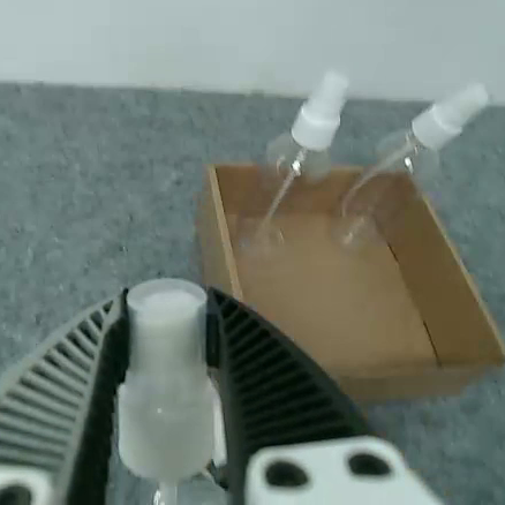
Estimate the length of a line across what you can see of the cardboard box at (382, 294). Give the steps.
True size: about 22.2 cm
Edge pixels: (217, 166), (483, 372)
Apparent size = sqrt((483 - 217)^2 + (372 - 166)^2) = 336 px
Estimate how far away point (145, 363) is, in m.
0.128
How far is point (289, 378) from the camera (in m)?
0.093
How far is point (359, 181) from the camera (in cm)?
40.9
